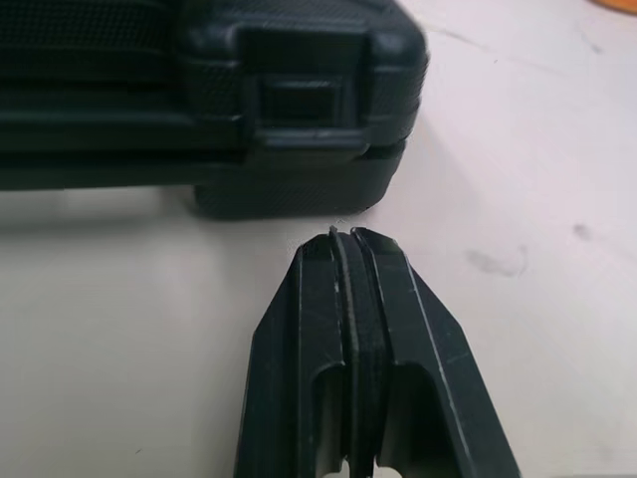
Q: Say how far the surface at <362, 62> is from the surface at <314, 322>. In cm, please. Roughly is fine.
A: 6 cm.
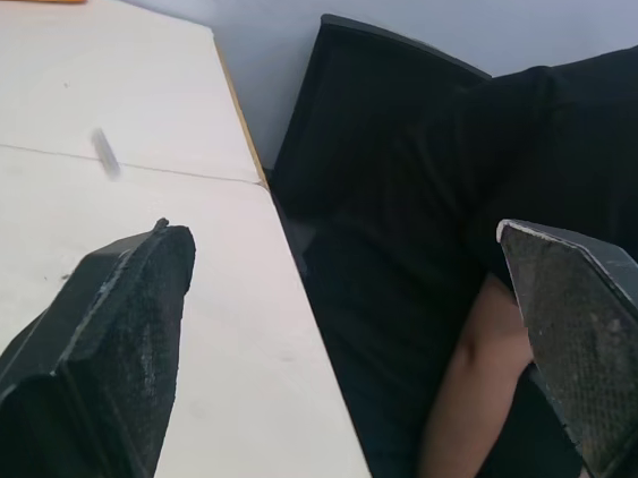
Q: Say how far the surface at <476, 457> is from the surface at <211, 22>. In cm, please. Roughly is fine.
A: 68 cm.
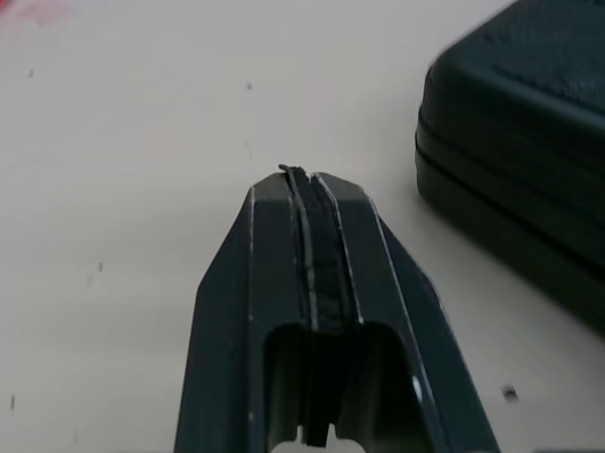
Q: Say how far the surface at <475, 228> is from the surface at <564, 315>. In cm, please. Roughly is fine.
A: 3 cm.
